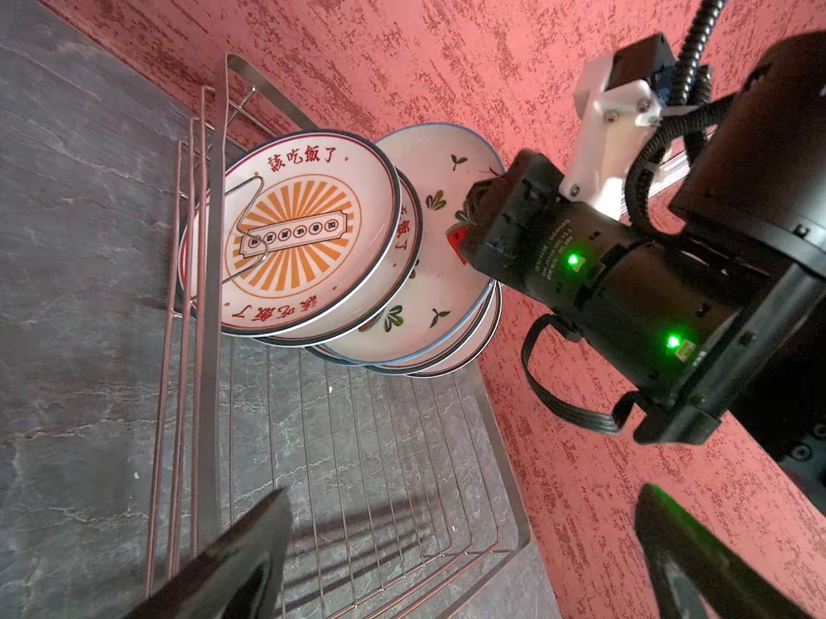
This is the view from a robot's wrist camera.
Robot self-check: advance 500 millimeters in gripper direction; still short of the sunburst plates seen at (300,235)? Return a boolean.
False
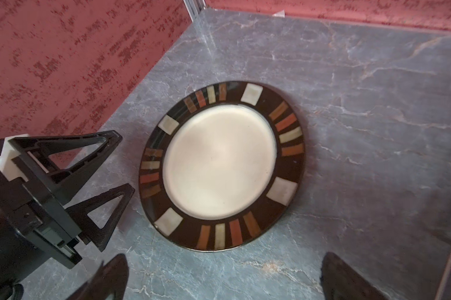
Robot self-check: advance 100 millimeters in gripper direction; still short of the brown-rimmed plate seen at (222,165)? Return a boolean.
True
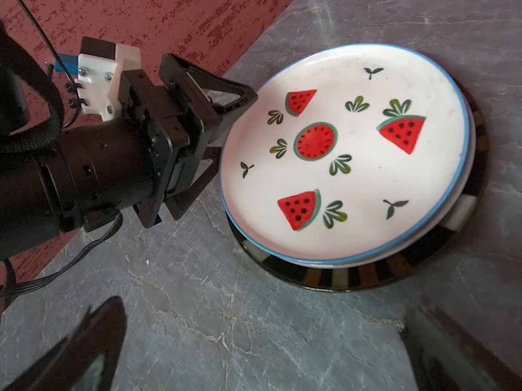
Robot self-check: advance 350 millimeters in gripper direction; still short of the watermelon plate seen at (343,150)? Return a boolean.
False
